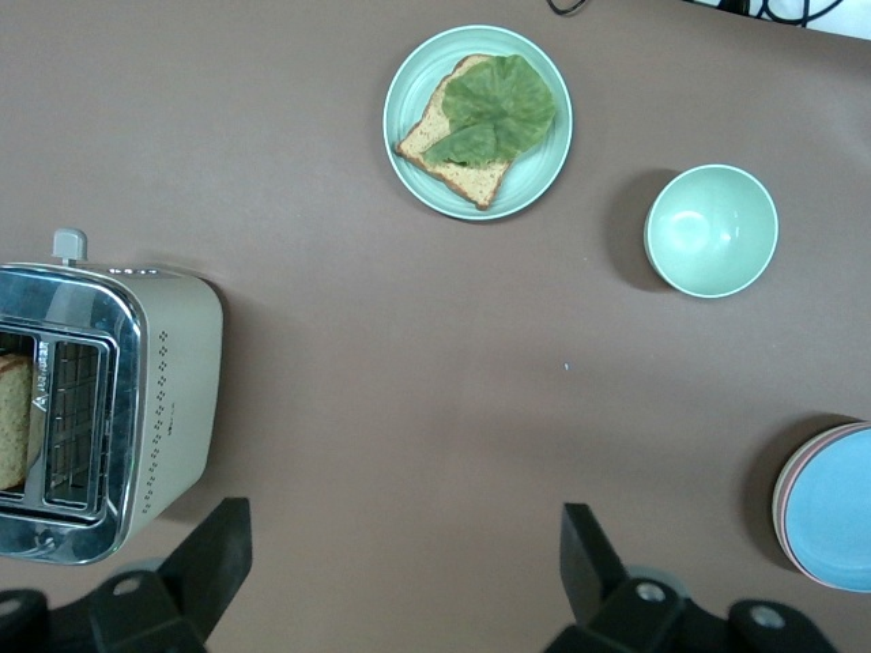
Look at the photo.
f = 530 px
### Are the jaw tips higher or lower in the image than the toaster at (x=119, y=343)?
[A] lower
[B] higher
A

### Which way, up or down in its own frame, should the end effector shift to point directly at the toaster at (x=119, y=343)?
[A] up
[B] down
A

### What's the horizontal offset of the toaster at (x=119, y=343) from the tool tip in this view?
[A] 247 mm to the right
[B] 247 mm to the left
B

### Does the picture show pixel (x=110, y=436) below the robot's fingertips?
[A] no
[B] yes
A

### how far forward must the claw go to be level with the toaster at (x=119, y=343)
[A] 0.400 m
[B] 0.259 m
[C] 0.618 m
B

